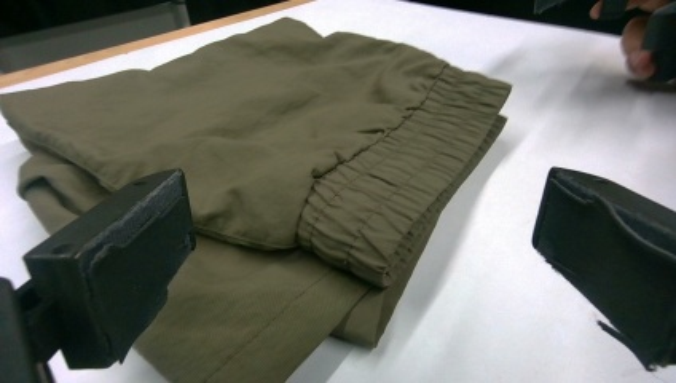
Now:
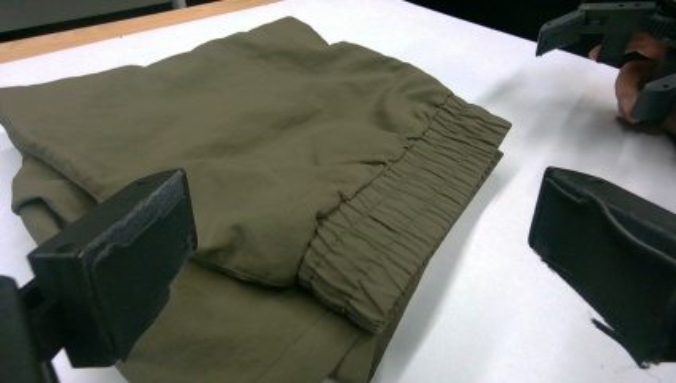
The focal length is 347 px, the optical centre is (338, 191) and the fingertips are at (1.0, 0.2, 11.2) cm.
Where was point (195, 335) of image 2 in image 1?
[193, 291]
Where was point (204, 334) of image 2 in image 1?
[202, 290]
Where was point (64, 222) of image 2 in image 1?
[66, 199]
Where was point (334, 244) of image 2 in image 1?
[332, 199]
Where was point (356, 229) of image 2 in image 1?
[354, 184]
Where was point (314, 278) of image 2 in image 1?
[314, 234]
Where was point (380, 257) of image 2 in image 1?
[379, 207]
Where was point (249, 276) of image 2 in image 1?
[249, 240]
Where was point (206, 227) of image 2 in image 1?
[205, 198]
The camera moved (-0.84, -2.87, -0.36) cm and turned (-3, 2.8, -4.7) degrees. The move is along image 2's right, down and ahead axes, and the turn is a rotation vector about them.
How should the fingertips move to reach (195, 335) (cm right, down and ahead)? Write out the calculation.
Same point in image 1: (193, 291)
Lens distortion: small
Corrected for the turn = (193, 291) rotated by (3, -2.8, 4.7) degrees = (168, 261)
Parallax in y = 261 - 335 = -74 px
Pixels from centre = 261 - 191 = 70 px
Depth = (focal length · move down - pixels from centre · move ahead) / parallax = (347 · (-2.87) - 70 · (-0.36)) / (-74) = (-995.89 - (-25.2)) / (-74) = -970.69 / (-74) = 13.1 cm
Right of the camera = (x - centre x) · depth / focal length = (195 - 338) · 13.1 / 347 = -5.4 cm
Down from the camera = (y - centre y) · depth / focal length = (335 - 191) · 13.1 / 347 = 5.4 cm
From the fingertips = (right, down, depth) - fingertips = (-5.4, 5.4, 13.1) - (1.0, 0.2, 11.2) = (-6.4, 5.2, 1.9) cm
Between the fingers? no
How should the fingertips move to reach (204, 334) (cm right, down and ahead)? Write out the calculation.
Same point in image 1: (202, 290)
Lens distortion: small
Corrected for the turn = (202, 290) rotated by (3, -2.8, 4.7) degrees = (177, 260)
Parallax in y = 260 - 334 = -74 px
Pixels from centre = 260 - 191 = 69 px
Depth = (focal length · move down - pixels from centre · move ahead) / parallax = (347 · (-2.87) - 69 · (-0.36)) / (-74) = (-995.89 - (-24.84)) / (-74) = -971.05 / (-74) = 13.1 cm
Right of the camera = (x - centre x) · depth / focal length = (204 - 338) · 13.1 / 347 = -5.1 cm
Down from the camera = (y - centre y) · depth / focal length = (334 - 191) · 13.1 / 347 = 5.4 cm
From the fingertips = (right, down, depth) - fingertips = (-5.1, 5.4, 13.1) - (1.0, 0.2, 11.2) = (-6.1, 5.2, 1.9) cm
Between the fingers? no
